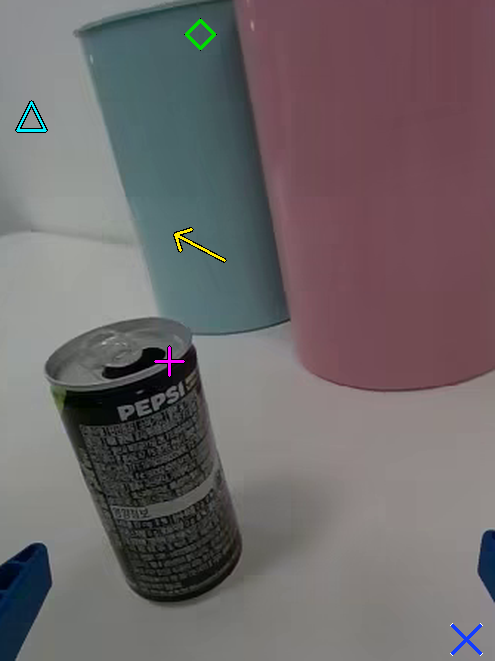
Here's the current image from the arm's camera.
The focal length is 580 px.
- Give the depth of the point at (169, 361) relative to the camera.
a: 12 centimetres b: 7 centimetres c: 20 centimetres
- c
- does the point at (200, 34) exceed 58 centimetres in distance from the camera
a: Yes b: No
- b
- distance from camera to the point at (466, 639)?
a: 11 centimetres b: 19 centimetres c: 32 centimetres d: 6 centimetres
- b
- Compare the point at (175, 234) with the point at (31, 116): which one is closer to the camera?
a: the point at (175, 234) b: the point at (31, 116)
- a
